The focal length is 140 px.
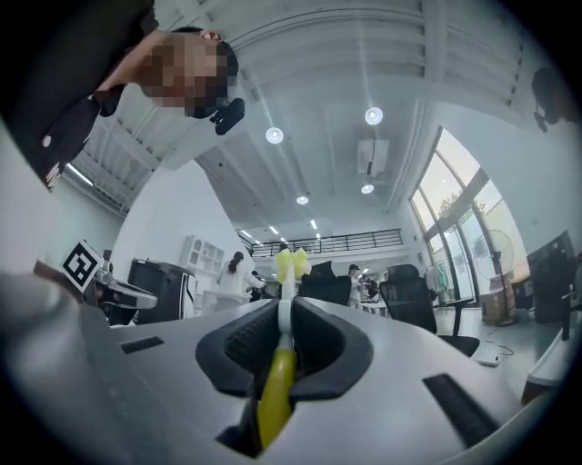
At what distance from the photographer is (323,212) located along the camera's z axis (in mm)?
7034

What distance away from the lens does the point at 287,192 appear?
21.324 ft

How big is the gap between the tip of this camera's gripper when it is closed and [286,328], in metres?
0.03

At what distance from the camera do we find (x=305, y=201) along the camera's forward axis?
6.04 m

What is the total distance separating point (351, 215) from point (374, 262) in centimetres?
248.1

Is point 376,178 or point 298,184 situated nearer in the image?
point 376,178

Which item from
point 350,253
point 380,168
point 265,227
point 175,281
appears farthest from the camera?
point 265,227

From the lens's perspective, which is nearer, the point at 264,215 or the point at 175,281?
the point at 175,281

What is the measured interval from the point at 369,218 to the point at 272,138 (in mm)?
5518

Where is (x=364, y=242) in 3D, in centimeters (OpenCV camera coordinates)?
(338.9, 52.5, 580.4)

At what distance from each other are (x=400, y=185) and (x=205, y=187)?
6615mm

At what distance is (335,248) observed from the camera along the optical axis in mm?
6198

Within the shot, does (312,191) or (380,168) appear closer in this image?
(380,168)

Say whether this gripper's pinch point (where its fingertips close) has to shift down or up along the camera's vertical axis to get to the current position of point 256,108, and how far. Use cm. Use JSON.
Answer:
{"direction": "up", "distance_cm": 121.4}

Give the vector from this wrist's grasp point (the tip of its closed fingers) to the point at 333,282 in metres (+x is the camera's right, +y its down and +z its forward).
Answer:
(0.324, 0.330, 0.835)

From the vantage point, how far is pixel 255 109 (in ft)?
3.41

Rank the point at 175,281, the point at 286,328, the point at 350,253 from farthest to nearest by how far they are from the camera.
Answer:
the point at 350,253
the point at 175,281
the point at 286,328

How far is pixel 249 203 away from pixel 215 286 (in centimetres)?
529.1

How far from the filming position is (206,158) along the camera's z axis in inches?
197.26

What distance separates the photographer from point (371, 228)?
593.5 cm

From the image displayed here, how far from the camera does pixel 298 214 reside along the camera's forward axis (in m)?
7.36

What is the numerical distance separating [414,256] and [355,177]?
400.5cm

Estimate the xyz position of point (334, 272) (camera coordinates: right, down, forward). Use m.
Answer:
(0.329, 0.314, 0.966)

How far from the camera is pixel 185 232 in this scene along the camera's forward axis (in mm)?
2534

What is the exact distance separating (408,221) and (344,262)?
3292 millimetres

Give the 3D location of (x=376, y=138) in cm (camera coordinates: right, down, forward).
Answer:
(277.4, -293.7, 346.3)

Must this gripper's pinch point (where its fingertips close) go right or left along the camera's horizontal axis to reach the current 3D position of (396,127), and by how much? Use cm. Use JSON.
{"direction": "right", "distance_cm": 322.8}
